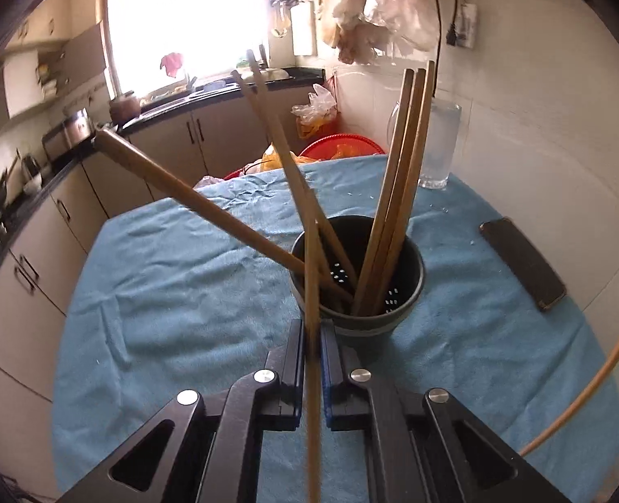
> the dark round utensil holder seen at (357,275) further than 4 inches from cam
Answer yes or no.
Yes.
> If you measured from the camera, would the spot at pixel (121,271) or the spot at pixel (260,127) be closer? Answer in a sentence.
The spot at pixel (121,271) sits closer.
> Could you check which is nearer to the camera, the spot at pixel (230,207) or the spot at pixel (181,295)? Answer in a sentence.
That's the spot at pixel (181,295).
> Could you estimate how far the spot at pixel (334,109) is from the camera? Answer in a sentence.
It's about 41.5 inches away.
